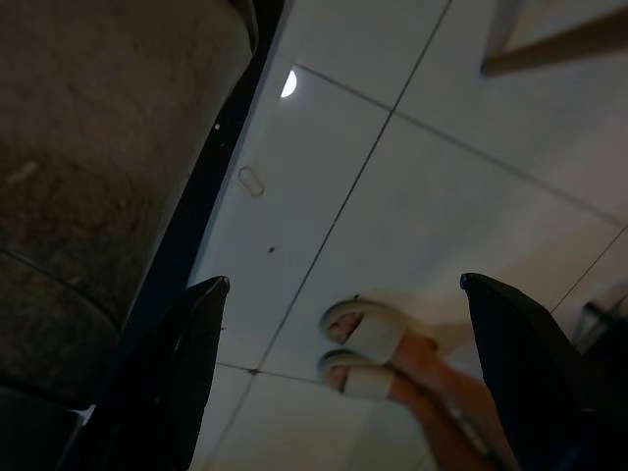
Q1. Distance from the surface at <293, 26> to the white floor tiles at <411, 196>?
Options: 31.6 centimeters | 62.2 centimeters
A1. 31.6 centimeters

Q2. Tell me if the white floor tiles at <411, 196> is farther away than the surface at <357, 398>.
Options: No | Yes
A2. No

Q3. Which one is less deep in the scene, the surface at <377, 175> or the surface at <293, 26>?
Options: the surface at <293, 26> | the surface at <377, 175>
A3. the surface at <293, 26>

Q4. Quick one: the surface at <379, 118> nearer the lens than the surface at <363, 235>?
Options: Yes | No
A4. Yes

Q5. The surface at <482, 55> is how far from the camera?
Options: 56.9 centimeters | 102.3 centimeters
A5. 56.9 centimeters

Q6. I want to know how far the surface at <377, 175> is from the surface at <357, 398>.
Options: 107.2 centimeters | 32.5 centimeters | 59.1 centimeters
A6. 59.1 centimeters

